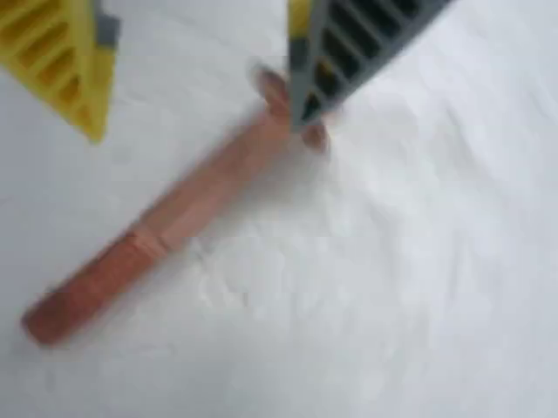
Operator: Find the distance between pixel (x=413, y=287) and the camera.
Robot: Around 0.184 metres.
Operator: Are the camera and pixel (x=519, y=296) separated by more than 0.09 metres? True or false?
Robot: True.
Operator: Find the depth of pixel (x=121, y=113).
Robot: Around 0.166 metres.
